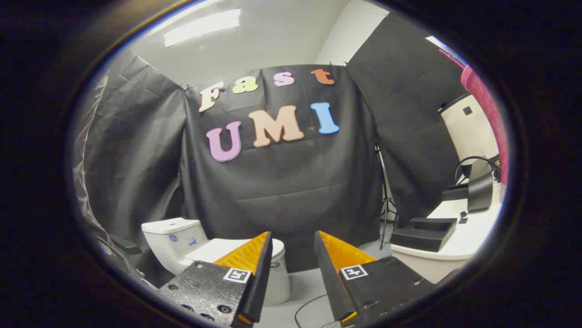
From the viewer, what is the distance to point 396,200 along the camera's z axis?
1.023 meters

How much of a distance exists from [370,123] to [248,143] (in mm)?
1002

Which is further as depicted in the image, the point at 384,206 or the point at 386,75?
the point at 384,206

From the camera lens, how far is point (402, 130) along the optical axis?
85.9 centimetres

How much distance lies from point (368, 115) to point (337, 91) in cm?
37.5

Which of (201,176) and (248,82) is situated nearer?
(201,176)

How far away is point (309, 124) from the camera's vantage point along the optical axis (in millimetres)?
1026

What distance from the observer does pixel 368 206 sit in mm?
1029

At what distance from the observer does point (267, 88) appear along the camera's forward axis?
1.063 metres

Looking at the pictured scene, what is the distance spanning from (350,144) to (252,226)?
3.083ft

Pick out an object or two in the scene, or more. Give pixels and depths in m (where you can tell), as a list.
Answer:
- thin black stand (386, 200): 1.124 m
- white toilet (182, 243)
- white table (459, 236)
- black cable (297, 312)
- black box (425, 232)

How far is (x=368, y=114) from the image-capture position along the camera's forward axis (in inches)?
43.30

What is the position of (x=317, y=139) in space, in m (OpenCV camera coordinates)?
(0.158, -0.229, 1.012)

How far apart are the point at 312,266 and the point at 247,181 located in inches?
34.32

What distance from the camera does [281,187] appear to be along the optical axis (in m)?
0.926

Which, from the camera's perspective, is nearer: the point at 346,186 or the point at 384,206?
the point at 346,186

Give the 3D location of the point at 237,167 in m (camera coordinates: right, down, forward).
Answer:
(-0.389, 0.000, 0.929)

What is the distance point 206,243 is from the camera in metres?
0.580
